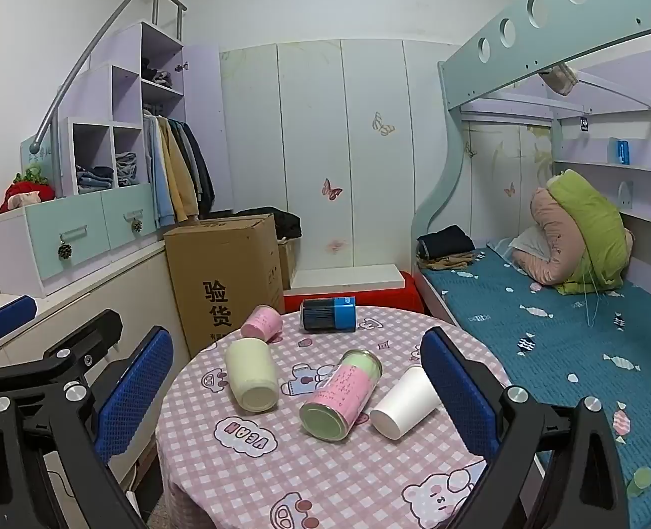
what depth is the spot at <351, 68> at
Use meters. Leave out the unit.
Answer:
1.599
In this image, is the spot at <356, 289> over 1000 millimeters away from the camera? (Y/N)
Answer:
Y.
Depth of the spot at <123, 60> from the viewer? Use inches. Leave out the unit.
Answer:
41.7
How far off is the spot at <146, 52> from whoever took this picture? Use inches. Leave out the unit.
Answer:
52.4
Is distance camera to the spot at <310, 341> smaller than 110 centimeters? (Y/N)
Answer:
Y.
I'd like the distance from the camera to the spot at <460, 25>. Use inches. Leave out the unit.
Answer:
58.1
